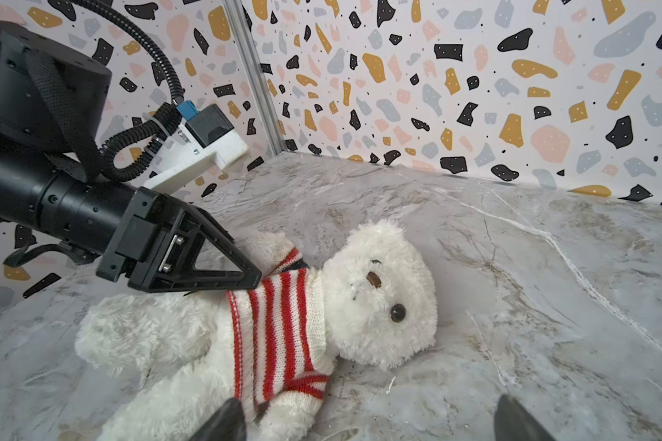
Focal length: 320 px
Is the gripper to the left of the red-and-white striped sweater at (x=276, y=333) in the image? no
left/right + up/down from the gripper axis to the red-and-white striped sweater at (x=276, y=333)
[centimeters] left 7.5 and down 10.6
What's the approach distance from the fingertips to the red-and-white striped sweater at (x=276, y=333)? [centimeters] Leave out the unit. 14.2
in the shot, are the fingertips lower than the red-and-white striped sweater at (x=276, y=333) yes
